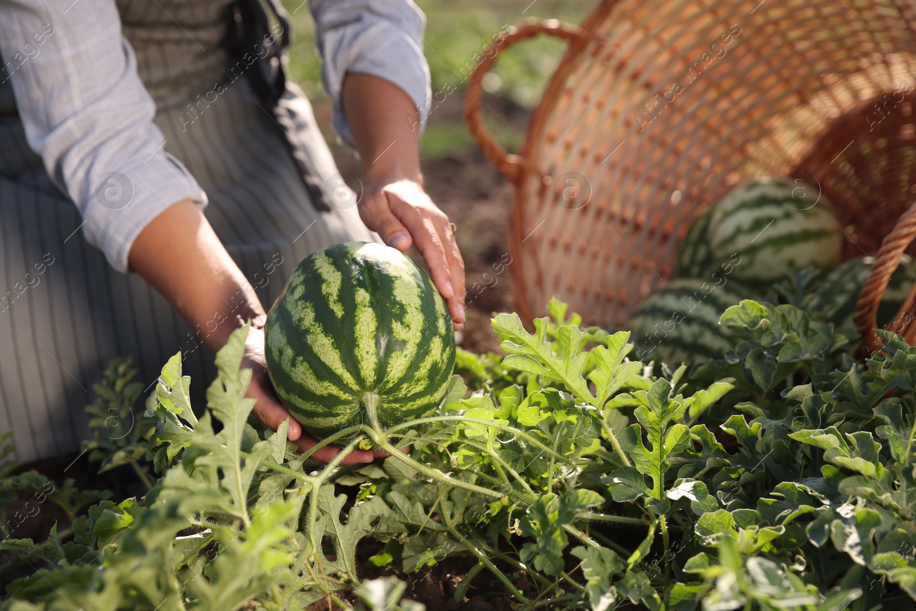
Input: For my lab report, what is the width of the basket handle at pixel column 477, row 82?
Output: 0.195 m.
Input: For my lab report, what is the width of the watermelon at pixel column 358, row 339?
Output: 0.177 m.
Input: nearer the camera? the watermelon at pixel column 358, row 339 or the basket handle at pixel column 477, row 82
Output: The watermelon.
